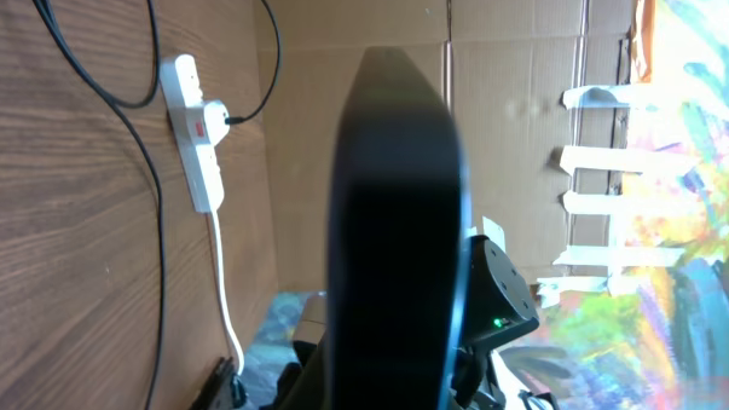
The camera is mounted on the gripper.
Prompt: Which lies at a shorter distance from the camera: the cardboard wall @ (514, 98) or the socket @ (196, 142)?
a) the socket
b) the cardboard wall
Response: a

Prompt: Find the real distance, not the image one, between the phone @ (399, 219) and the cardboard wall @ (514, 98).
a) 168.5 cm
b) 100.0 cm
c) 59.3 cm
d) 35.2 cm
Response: b

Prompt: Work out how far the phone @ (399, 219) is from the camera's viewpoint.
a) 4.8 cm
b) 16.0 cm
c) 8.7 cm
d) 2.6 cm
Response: a

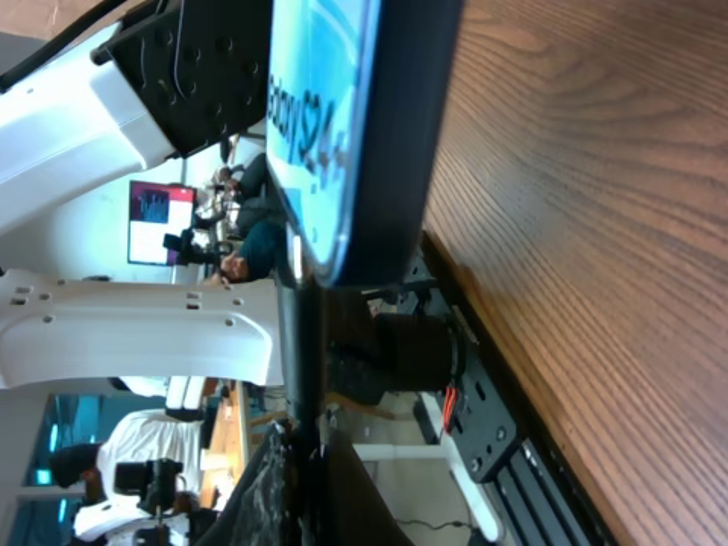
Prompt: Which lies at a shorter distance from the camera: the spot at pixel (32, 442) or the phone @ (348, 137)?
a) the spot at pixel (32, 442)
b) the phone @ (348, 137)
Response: b

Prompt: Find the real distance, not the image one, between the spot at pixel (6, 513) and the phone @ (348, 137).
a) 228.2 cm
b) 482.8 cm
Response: b

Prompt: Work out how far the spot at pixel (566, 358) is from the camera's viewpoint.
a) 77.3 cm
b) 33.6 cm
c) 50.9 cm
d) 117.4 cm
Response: b

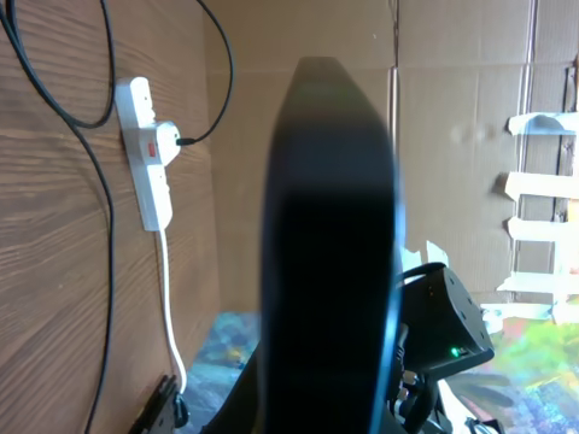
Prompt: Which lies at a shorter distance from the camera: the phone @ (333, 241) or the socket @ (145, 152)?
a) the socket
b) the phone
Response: b

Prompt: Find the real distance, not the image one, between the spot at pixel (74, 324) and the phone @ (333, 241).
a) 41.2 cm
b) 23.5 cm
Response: a

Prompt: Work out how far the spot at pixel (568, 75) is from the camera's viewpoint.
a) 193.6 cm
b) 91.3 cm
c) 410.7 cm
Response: b

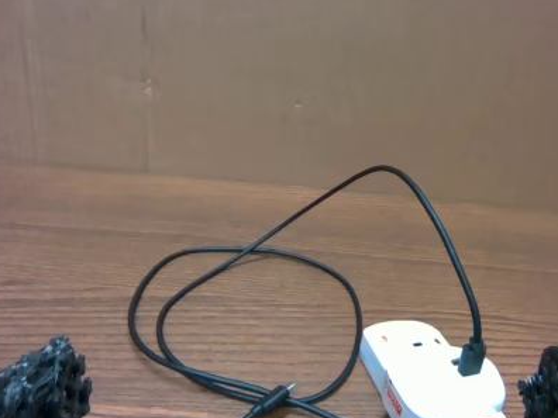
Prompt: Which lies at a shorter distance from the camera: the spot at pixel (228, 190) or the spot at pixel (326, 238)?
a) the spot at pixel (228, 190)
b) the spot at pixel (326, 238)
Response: b

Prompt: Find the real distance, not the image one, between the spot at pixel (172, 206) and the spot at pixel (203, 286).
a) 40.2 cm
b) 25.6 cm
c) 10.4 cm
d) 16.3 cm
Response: d

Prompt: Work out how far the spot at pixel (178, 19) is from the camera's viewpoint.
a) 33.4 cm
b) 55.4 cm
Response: b

